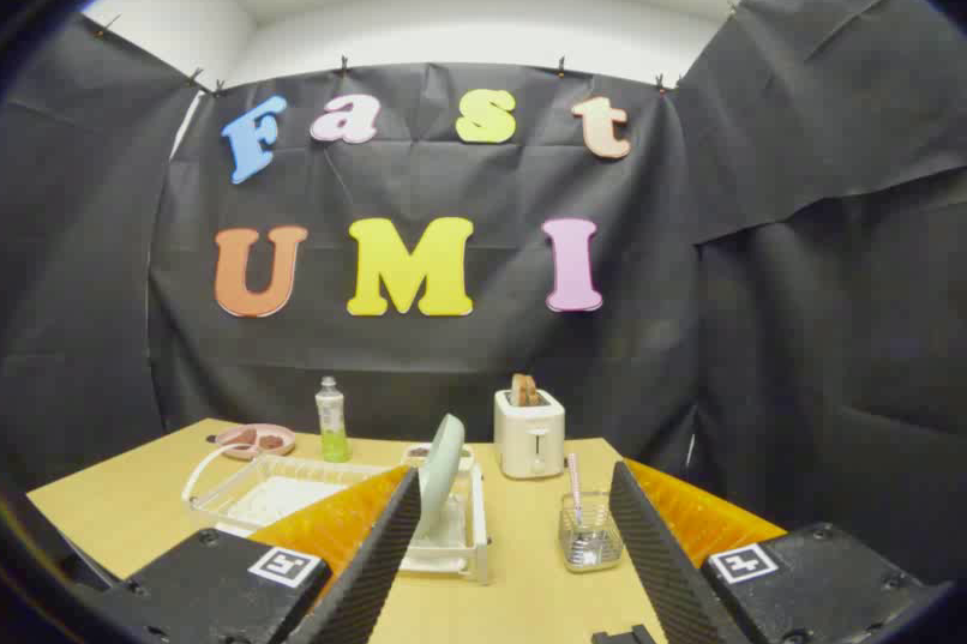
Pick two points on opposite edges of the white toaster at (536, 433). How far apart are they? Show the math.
Physical span: about 13.2 cm
Endpoints: (494, 433), (563, 433)
Span in the image = 563 - 494 = 69 px
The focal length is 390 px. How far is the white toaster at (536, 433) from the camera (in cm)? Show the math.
Depth = focal length * physical span / span in the image = 390 * 13.2 / 69 = 74.6 cm
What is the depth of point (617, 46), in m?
1.136
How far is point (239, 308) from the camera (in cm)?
91.6
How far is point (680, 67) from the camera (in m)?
1.163
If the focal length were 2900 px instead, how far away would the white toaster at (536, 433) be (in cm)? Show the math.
Depth = focal length * physical span / span in the image = 2900 * 13.2 / 69 = 554.8 cm
